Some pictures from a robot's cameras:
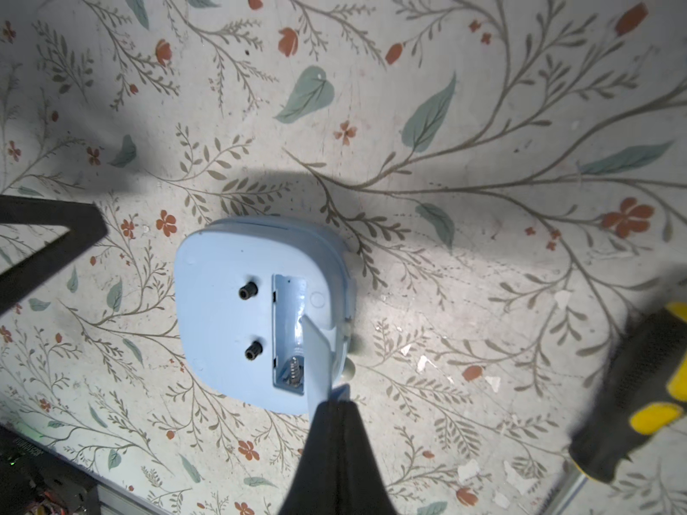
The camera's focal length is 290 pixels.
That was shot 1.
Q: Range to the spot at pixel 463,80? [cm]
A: Around 12.6 cm.
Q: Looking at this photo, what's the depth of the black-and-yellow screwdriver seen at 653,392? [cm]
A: Around 11.6 cm.
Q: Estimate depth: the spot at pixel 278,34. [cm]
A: Around 14.2 cm.
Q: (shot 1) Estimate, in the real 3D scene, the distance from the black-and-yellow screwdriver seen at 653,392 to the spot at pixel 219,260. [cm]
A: Around 19.0 cm.
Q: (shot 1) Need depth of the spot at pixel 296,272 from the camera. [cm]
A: Around 12.8 cm.
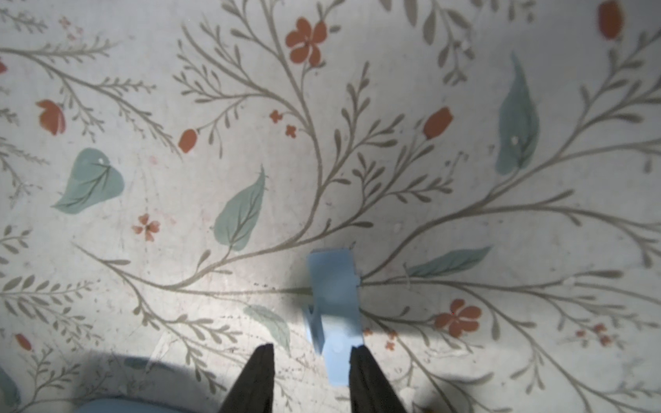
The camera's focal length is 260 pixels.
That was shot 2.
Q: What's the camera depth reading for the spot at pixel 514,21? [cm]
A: Around 8.2 cm.
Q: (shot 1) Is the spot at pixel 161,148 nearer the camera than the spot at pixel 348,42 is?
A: No.
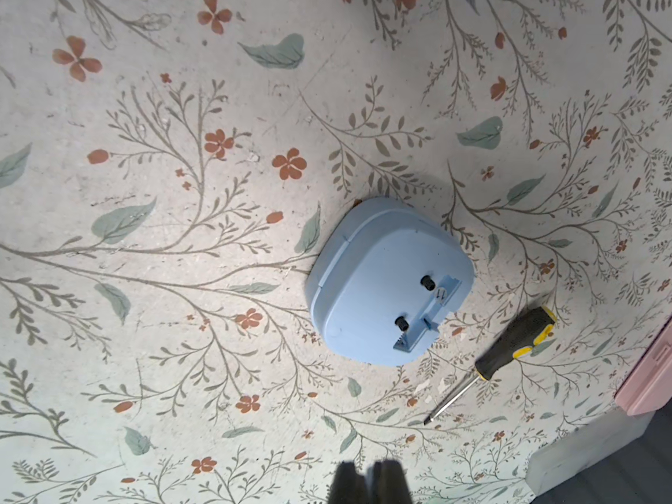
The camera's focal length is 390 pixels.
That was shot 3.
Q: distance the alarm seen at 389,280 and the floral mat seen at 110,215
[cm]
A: Around 14.0 cm.
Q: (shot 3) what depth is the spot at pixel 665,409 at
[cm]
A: Around 55.3 cm.
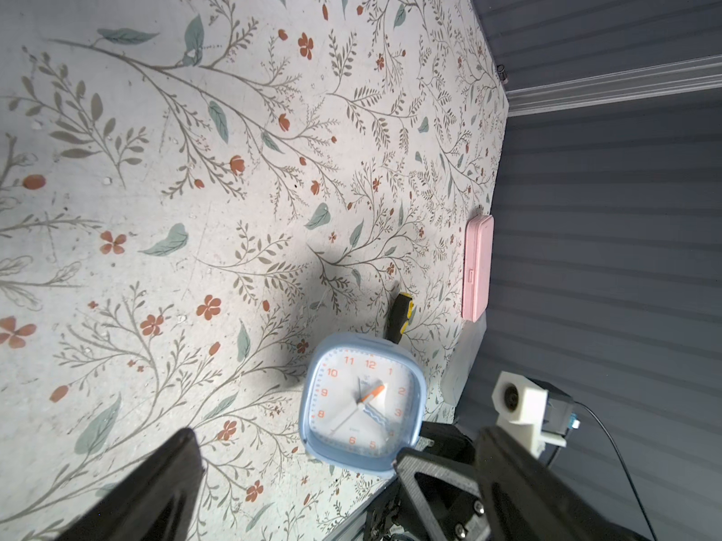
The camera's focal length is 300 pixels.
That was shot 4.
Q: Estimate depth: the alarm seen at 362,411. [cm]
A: Around 22.7 cm.
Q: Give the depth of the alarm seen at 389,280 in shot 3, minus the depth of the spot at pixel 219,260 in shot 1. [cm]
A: 7.4 cm.
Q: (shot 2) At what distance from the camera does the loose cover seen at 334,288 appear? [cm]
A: Around 10.6 cm.
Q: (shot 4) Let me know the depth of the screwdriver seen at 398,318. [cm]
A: Around 39.4 cm.
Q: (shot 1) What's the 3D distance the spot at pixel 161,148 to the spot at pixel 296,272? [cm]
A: Around 12.8 cm.
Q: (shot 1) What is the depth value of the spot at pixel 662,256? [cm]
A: Around 12.3 cm.
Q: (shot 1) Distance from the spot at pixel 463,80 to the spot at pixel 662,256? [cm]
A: Around 10.9 cm.
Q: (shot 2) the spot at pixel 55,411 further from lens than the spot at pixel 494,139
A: Yes.
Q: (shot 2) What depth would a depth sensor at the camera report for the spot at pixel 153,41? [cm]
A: Around 8.6 cm.
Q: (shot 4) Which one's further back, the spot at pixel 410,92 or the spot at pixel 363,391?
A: The spot at pixel 410,92.
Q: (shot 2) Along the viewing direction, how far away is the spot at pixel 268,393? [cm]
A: Around 8.6 cm.
